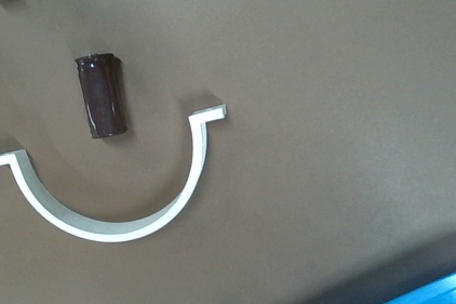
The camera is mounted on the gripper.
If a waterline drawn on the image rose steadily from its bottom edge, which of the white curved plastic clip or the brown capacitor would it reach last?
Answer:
the brown capacitor
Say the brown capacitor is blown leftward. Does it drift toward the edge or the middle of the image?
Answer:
the edge
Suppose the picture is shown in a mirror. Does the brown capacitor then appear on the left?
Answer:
no
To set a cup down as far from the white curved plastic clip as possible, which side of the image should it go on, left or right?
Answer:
right
